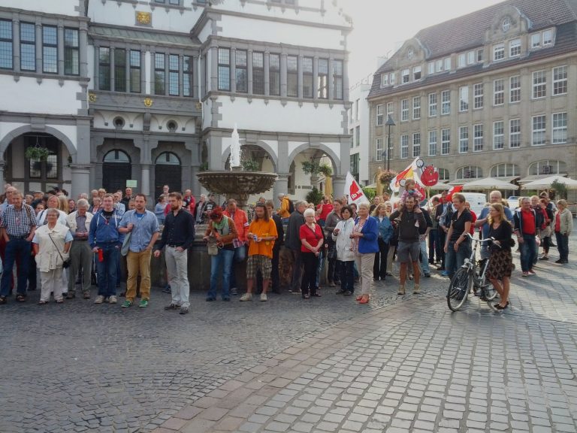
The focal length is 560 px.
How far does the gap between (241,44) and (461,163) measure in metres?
29.0

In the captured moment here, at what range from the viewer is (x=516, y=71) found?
152 feet

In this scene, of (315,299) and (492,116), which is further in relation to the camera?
(492,116)

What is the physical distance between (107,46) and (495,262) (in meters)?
23.9

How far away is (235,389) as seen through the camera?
5469mm

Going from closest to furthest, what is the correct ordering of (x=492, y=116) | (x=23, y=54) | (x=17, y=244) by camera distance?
1. (x=17, y=244)
2. (x=23, y=54)
3. (x=492, y=116)

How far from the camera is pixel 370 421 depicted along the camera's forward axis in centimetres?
473

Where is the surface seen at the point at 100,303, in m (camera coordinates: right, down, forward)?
(-3.26, 1.51, 9.73)

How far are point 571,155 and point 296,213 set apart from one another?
37.8 m

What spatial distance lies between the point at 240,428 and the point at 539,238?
13.4 metres

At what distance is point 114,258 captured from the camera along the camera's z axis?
32.7 ft

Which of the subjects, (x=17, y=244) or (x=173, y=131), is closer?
(x=17, y=244)

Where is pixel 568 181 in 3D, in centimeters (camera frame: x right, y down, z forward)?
(1844, -230, 3697)

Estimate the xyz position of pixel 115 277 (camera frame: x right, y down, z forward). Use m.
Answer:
(-3.04, 1.06, 9.84)

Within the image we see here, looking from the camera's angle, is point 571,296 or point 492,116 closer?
point 571,296

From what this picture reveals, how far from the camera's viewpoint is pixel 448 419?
4.78 m

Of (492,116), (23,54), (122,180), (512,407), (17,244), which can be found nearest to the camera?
(512,407)

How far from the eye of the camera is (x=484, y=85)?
48.6 m

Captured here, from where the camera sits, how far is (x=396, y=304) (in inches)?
389

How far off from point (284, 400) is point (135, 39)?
26095mm

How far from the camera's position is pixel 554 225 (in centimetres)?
1650

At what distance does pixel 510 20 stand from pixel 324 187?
23.8 meters

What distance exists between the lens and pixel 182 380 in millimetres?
5672
